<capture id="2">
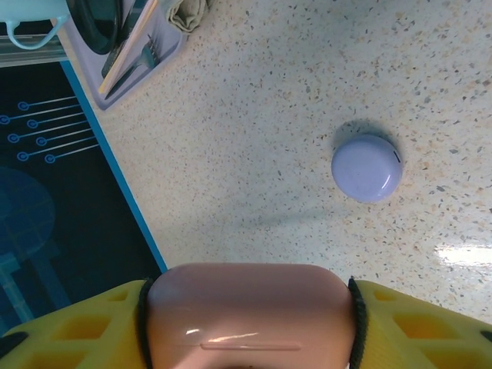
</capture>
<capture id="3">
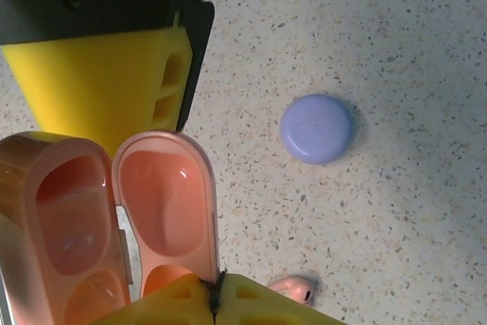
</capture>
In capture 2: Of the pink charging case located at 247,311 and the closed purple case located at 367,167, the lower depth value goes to the pink charging case.
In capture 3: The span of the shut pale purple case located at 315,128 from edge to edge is 4.8 centimeters.
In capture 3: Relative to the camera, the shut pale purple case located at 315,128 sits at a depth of 24.9 centimeters.
